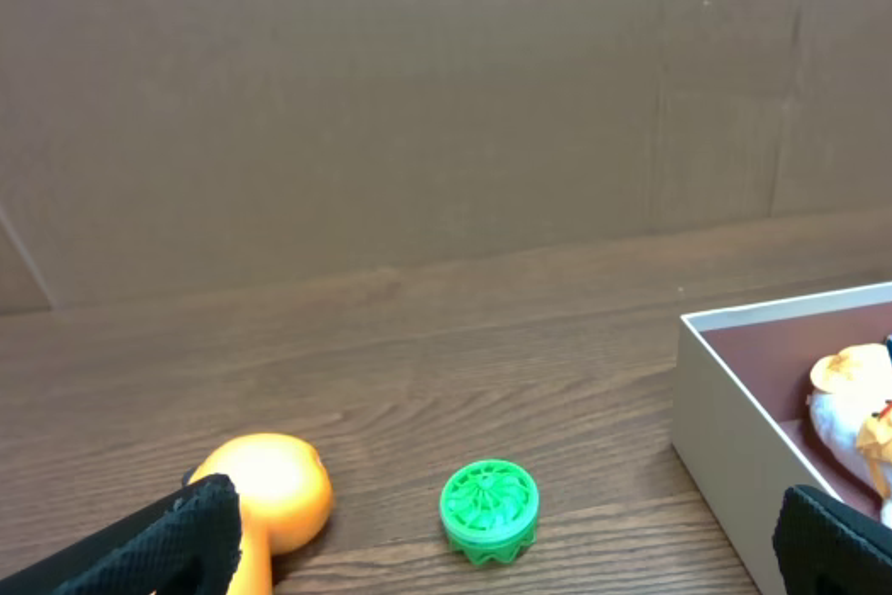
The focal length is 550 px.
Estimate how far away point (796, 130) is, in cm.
59.9
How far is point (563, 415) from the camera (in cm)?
37.2
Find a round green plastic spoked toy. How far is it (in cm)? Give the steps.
Pixel: (488, 493)
Opposite edges: (489, 459), (489, 558)
Apparent size = 558 - 459 = 99 px
True size: about 5.3 cm
Depth = focal length * true size / apparent size = 550 * 5.3 / 99 = 29.4 cm
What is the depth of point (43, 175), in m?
0.52
